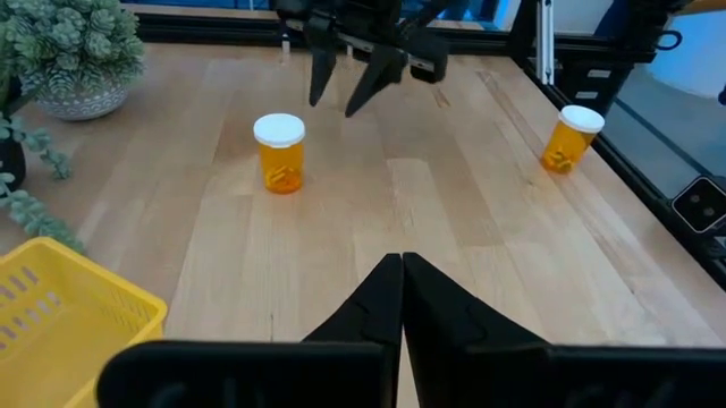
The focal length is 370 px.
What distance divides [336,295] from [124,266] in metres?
0.17

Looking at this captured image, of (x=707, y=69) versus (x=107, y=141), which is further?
(x=707, y=69)

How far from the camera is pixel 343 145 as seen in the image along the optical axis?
16.94 inches

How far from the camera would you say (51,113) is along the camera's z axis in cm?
39.5

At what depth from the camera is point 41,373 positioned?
0.739 ft

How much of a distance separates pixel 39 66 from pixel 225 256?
0.26 m

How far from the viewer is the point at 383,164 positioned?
0.41 m

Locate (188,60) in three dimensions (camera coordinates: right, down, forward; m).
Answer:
(-0.268, -0.222, 0.549)

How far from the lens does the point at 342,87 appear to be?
20.94 inches

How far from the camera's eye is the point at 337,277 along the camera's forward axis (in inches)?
11.75

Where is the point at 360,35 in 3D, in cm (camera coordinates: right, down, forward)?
(-0.6, -17.4, 36.9)

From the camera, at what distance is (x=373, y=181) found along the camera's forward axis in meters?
0.39

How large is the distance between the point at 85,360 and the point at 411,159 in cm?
33.6

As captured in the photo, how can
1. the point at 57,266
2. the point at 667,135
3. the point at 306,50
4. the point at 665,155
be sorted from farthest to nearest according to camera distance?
1. the point at 667,135
2. the point at 665,155
3. the point at 306,50
4. the point at 57,266

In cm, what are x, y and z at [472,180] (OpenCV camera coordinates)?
(11.7, -3.0, 40.5)

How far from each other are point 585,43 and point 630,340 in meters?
0.63

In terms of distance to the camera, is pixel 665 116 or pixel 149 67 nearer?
pixel 149 67

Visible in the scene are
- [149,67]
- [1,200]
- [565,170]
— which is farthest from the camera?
[149,67]

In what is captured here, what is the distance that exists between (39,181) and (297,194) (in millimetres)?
242

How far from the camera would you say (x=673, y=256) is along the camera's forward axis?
0.35 meters

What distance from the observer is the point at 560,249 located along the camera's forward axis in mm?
342

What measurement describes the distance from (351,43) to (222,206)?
210 mm

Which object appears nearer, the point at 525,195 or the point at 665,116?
the point at 525,195
